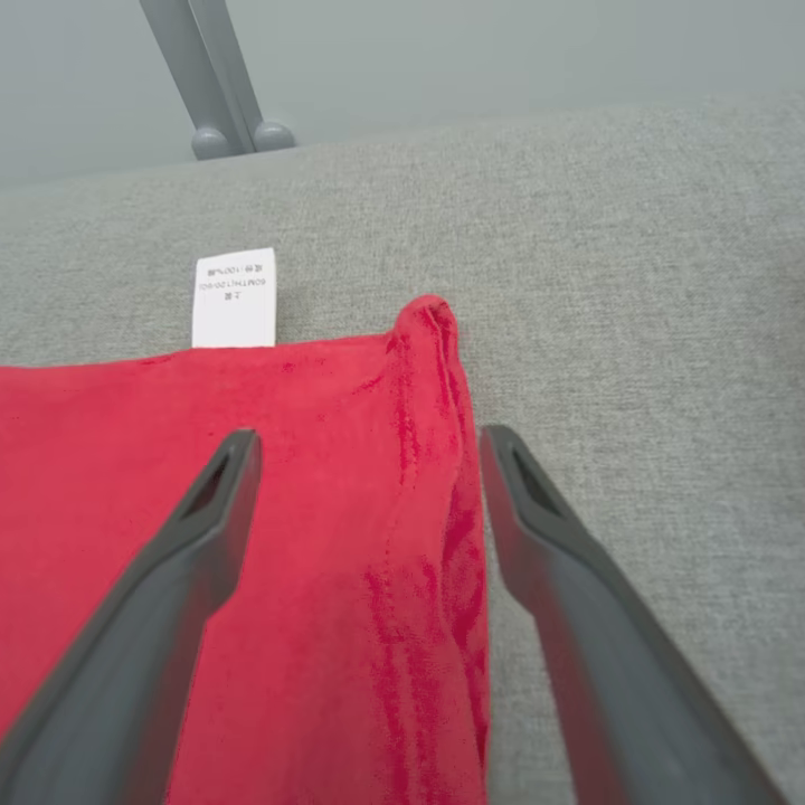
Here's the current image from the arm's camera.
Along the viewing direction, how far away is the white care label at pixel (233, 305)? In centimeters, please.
I'd estimate 17.2 centimeters.
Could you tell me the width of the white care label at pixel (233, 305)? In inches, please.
About 1.0 inches, judging by the image.
